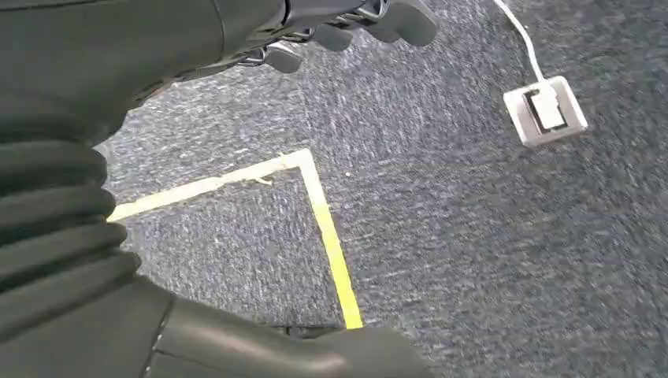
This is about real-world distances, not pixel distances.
From the point at (620, 104) to the point at (611, 91) it is 22 millimetres.
The image puts the point at (257, 176) at a depth of 568 millimetres.
The scene depth at the point at (541, 213) is 482 millimetres.
The distance between the lens and the point at (246, 242) is 556 millimetres.
The point at (611, 91) is at a depth of 486 millimetres.
The camera is separated from the point at (620, 104) by 482 millimetres.
The scene depth at the point at (592, 24) is 504 millimetres.
